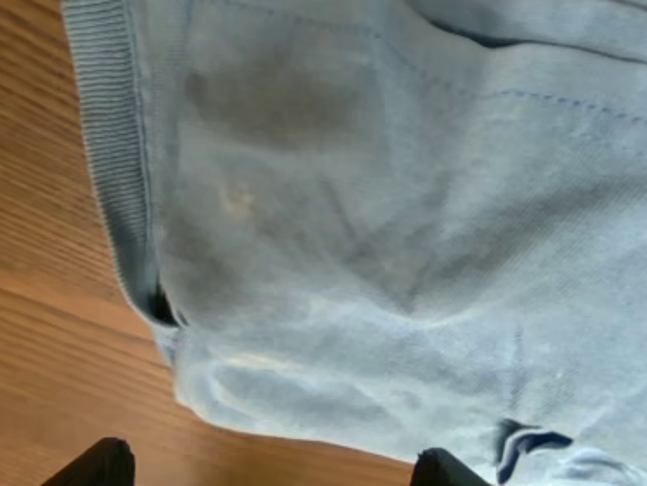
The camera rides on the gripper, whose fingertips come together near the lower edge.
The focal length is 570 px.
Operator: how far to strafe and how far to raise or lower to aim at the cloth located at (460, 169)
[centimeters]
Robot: right: 4.9, up: 3.1
